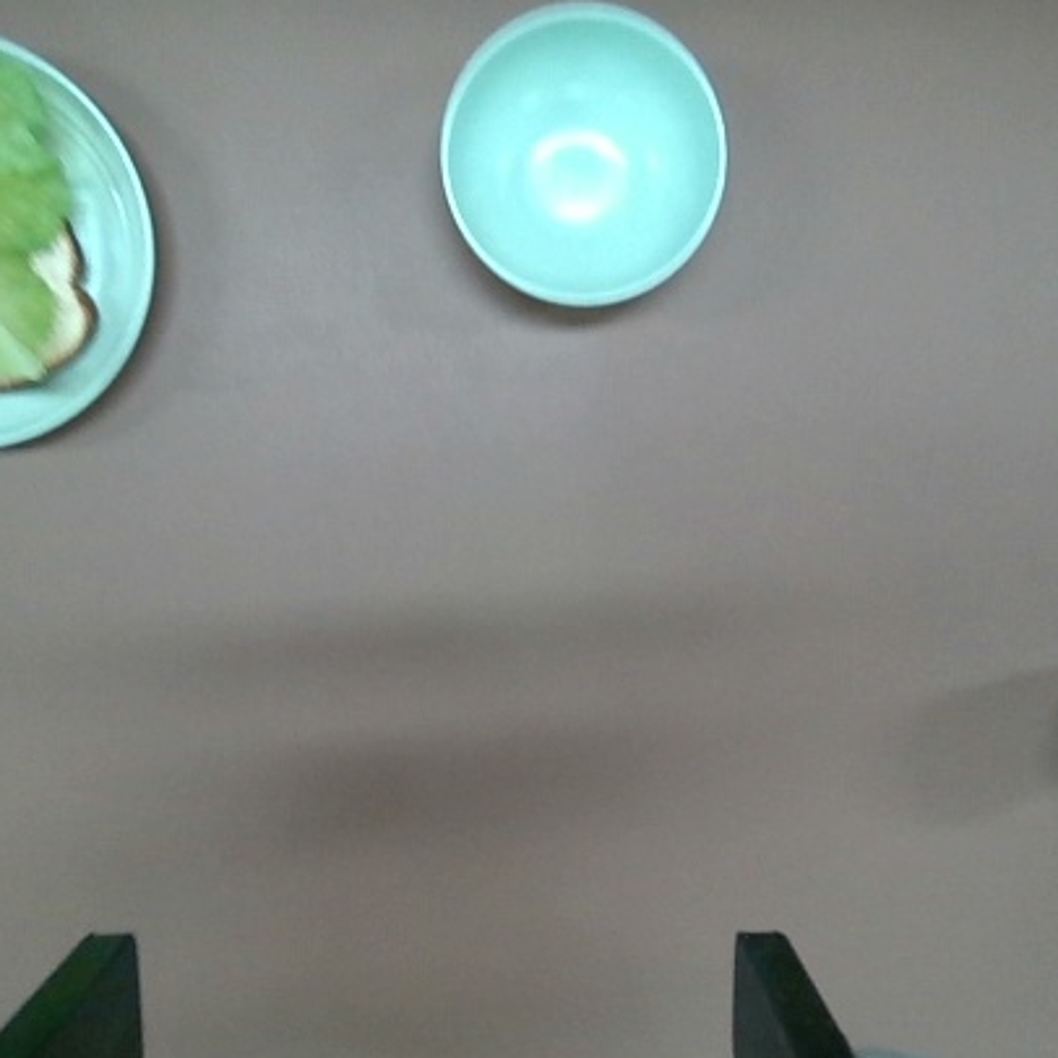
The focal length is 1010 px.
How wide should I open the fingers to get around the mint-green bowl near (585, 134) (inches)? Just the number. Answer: 5.3
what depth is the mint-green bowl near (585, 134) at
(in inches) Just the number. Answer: 19.9
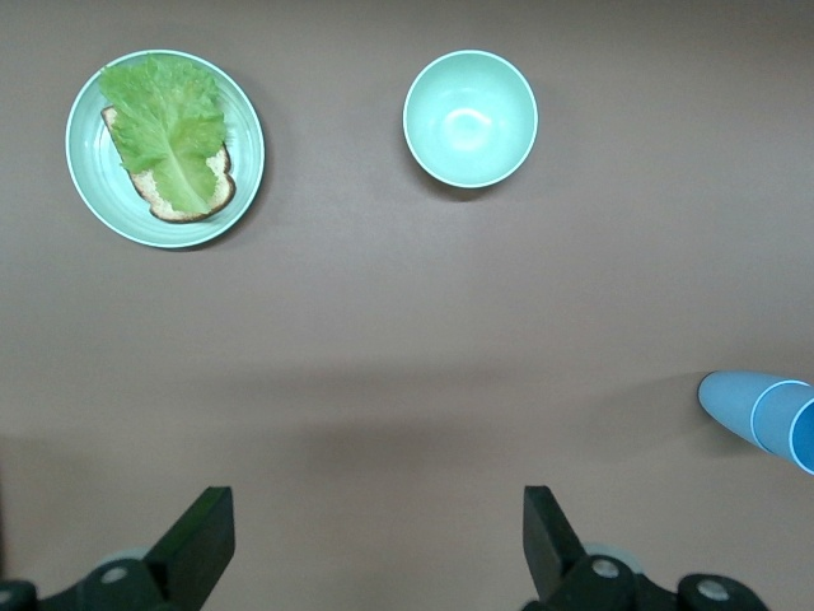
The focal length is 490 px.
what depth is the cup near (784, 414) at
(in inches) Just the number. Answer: 17.9
